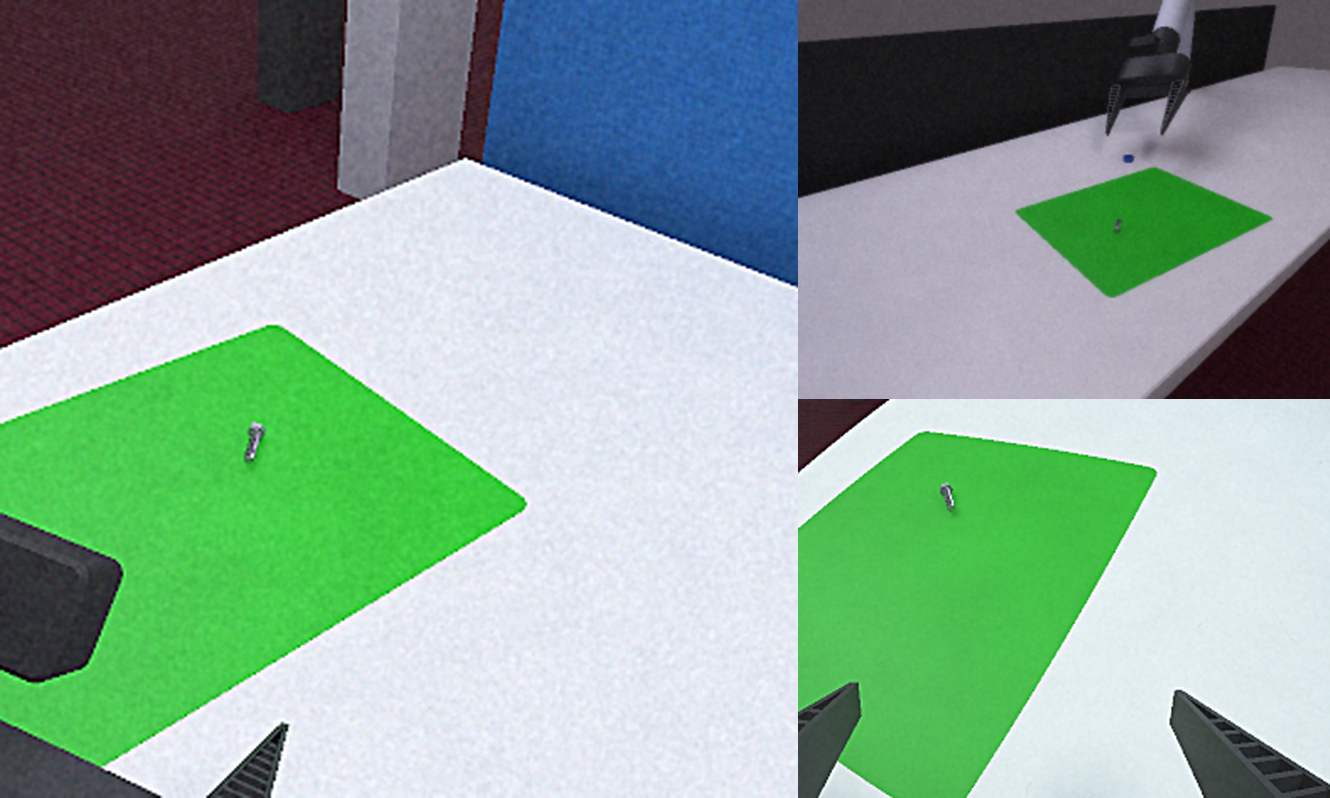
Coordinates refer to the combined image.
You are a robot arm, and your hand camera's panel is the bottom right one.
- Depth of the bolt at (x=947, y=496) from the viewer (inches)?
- 13.1 in
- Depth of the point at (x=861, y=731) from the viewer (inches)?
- 8.3 in
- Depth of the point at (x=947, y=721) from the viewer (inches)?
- 8.5 in
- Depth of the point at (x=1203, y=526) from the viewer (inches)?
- 12.0 in
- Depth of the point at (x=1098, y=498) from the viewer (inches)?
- 13.1 in
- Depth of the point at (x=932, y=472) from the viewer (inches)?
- 14.7 in
